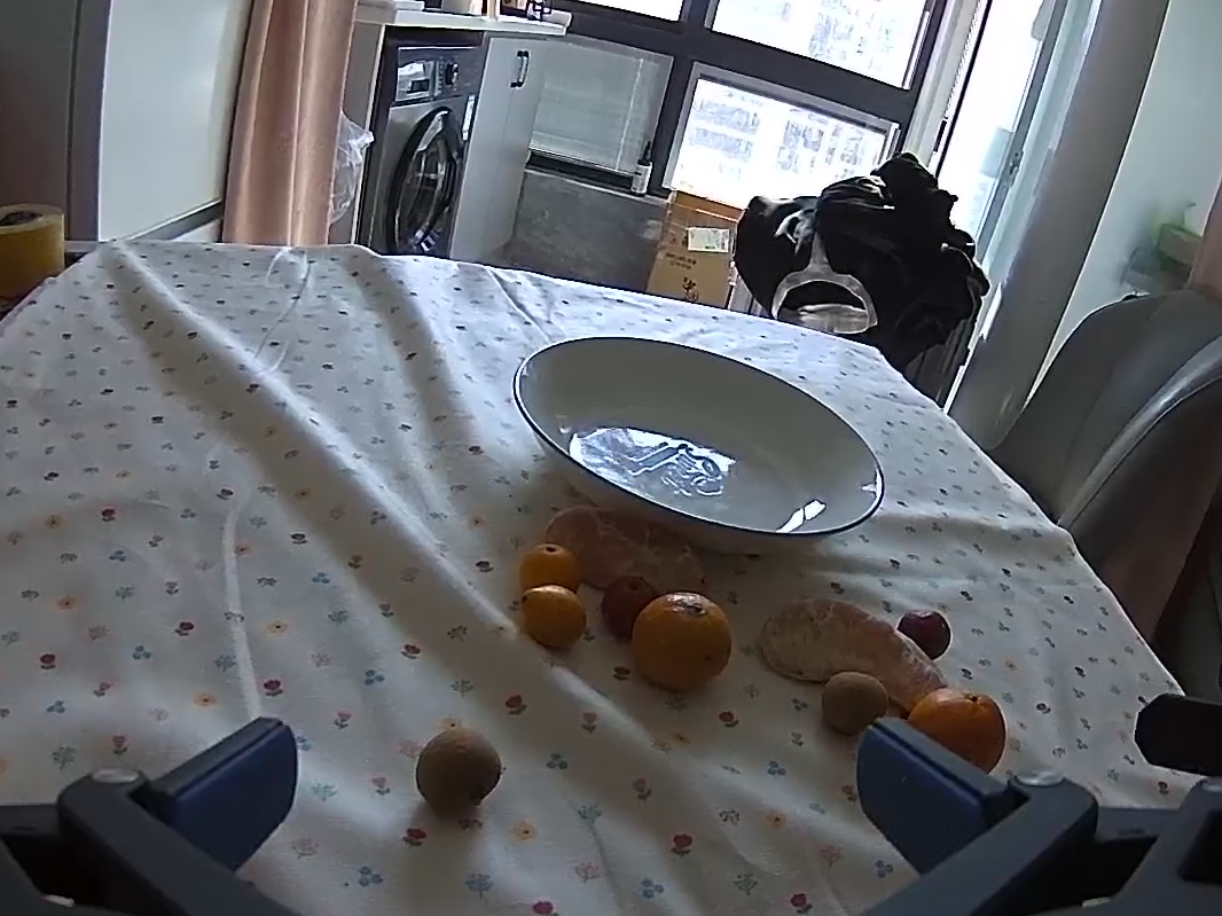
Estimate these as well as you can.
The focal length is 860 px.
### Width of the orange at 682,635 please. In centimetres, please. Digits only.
3.9

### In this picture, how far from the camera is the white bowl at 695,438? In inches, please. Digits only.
20.2

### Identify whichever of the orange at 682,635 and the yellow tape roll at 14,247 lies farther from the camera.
yellow tape roll

